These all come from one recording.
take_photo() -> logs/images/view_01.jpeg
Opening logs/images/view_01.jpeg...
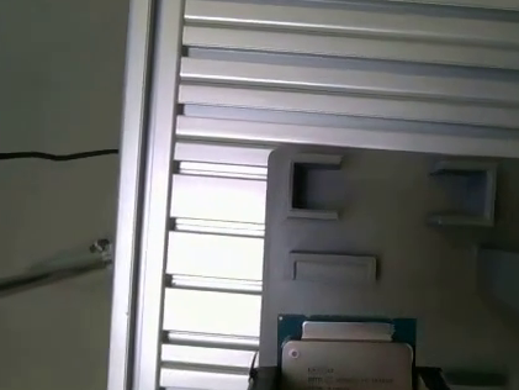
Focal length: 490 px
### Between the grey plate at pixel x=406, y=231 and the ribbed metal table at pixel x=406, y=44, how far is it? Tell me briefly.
Close to 12.7 cm.

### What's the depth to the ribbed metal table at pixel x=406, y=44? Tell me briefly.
Its depth is about 33.2 cm.

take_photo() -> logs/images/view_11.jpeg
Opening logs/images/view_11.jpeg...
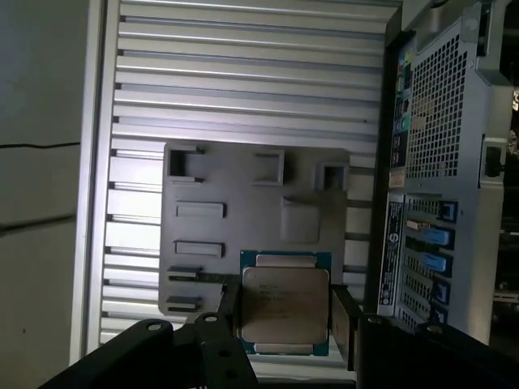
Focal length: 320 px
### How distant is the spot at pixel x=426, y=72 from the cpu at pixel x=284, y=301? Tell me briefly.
I get 25.5 cm.

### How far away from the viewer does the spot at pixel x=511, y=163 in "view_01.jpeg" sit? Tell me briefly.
That's 31.5 cm.

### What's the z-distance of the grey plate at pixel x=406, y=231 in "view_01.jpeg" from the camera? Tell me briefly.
Approximately 32.0 cm.

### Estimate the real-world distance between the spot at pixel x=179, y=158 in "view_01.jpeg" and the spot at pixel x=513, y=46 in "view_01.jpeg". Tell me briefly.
Best guess: 24.1 cm.

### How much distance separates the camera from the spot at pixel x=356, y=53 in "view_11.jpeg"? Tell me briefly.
Roughly 37.4 cm.

